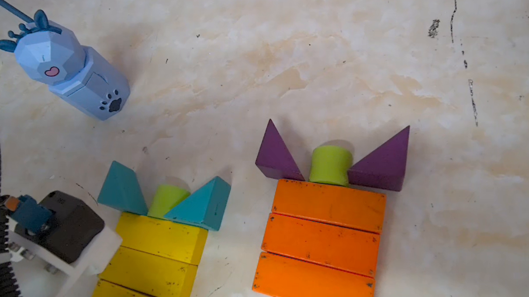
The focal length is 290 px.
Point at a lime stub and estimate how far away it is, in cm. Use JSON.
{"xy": [165, 200], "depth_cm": 27.4}
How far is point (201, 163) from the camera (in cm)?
29.6
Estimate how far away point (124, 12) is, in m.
0.42
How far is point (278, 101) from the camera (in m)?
0.30
